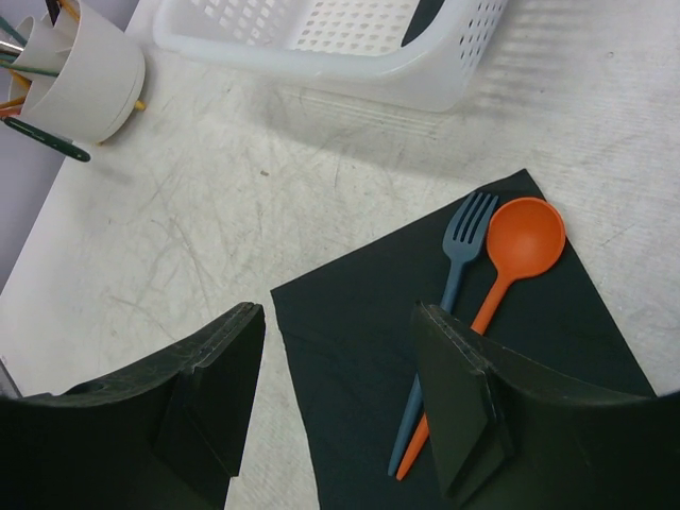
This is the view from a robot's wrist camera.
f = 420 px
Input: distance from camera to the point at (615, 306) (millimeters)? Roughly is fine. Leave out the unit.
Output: 212
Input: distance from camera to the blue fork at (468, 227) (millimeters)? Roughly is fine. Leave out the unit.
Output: 249
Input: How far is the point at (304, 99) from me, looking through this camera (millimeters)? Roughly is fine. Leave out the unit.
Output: 369
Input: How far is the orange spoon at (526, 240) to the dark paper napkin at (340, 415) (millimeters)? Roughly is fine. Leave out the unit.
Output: 159
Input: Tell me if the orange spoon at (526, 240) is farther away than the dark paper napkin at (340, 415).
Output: no
